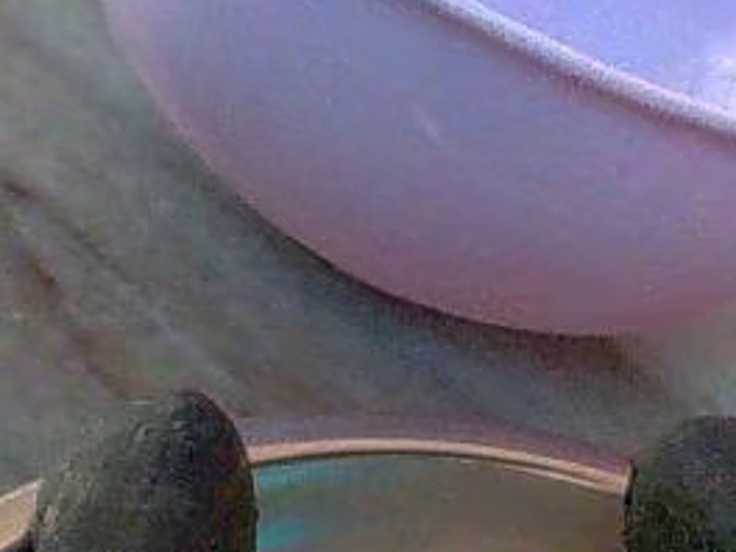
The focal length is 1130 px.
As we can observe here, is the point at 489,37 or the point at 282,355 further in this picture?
the point at 282,355

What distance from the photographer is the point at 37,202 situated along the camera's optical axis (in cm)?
15.4

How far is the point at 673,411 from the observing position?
18.3cm

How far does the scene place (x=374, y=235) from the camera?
14.0 cm

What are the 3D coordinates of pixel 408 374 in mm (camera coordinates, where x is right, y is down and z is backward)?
(5, 14, -156)

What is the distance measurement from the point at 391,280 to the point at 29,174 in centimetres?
5.2

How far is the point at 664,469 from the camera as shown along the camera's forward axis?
0.327 ft

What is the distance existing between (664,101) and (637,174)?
0.01 meters

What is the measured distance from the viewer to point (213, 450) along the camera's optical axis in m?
0.09

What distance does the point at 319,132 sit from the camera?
0.13 meters

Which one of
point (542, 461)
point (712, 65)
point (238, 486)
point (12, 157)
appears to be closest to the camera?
point (238, 486)

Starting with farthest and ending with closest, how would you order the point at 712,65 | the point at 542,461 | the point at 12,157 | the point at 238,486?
1. the point at 712,65
2. the point at 12,157
3. the point at 542,461
4. the point at 238,486

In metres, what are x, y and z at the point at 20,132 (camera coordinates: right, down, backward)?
(-0.049, -0.020, -0.162)

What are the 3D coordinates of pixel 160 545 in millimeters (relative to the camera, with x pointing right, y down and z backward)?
(-14, 18, -73)

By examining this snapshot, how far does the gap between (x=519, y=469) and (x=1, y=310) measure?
0.216ft

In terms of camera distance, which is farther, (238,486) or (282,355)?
(282,355)

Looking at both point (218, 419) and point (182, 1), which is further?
point (182, 1)

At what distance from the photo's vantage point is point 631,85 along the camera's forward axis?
109 mm

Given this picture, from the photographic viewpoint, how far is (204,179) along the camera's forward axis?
0.559ft

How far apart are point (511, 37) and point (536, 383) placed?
72 millimetres

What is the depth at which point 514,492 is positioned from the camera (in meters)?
0.12

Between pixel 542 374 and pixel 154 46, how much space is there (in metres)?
0.07
